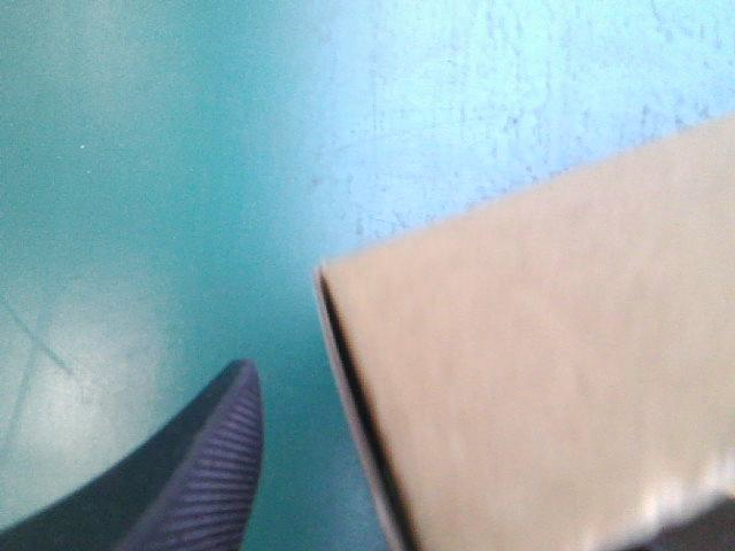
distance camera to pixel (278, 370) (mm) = 270
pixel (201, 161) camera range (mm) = 278
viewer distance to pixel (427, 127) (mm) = 287
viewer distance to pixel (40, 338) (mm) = 264
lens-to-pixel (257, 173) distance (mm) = 279
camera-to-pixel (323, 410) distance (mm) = 270
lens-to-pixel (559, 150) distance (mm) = 291
